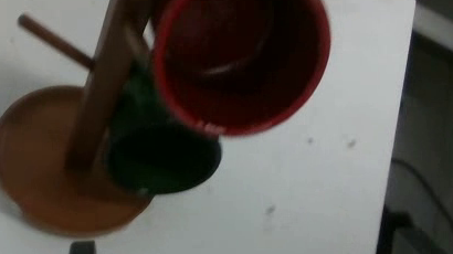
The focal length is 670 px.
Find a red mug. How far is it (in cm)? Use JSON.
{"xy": [244, 40], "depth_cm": 43.4}
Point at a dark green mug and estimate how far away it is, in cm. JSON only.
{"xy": [156, 156], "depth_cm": 53.0}
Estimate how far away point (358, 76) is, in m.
0.725
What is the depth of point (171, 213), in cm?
58.1
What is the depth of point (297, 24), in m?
0.391
